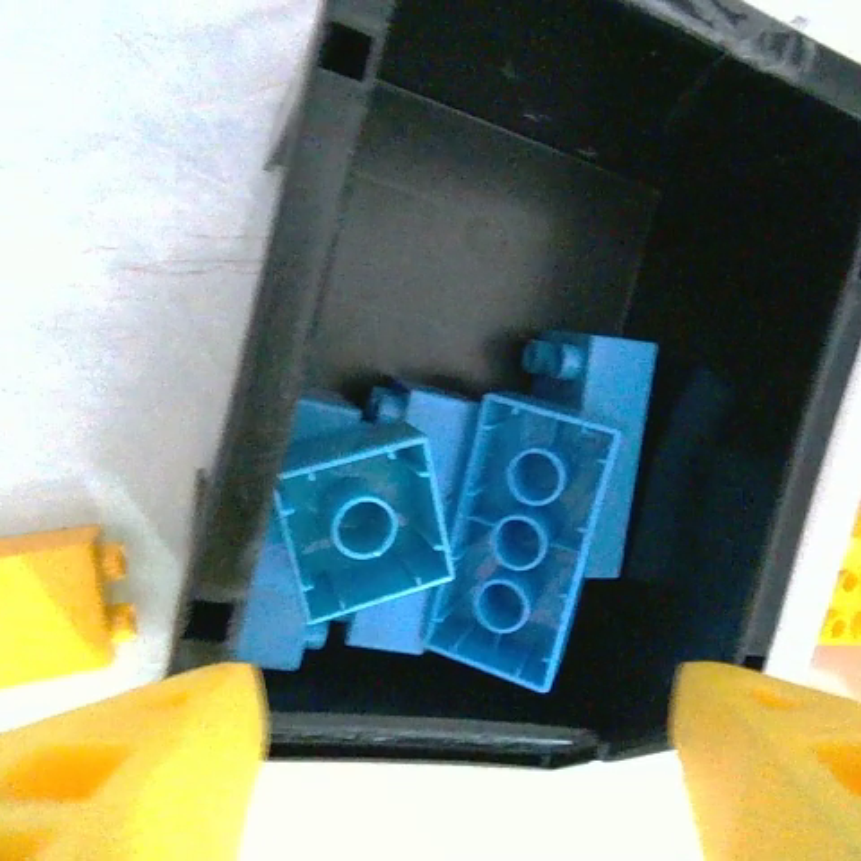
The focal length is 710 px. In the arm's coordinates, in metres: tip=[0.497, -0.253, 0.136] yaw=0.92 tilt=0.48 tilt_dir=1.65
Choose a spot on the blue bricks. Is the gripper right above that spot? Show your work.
Blue bricks: at (510, 530)
Going straight down, the gripper lands at: (358, 558)
Error right in the picture ≈ 0.038 m
Error up in the picture ≈ 0.001 m
Picture right, in the arm's axes = (cos(yaw), sin(yaw)) = (cos(0.92), sin(0.92)) = (0.606, 0.796)
Picture up, in the arm's axes = (-sin(yaw), cos(yaw)) = (-0.796, 0.606)
Move = error right · picture right + error up · picture up = 0.038 · (0.606, 0.796) + 0.001 · (-0.796, 0.606) = (0.022, 0.031) m
New position = tip + move = (0.497, -0.253) + (0.022, 0.031) = (0.519, -0.222) m
Distance to move = √(0.022² + 0.031²) = 0.038 m
Lined up (within 0.02 m)? 0.038 ≥ 0.02, so no
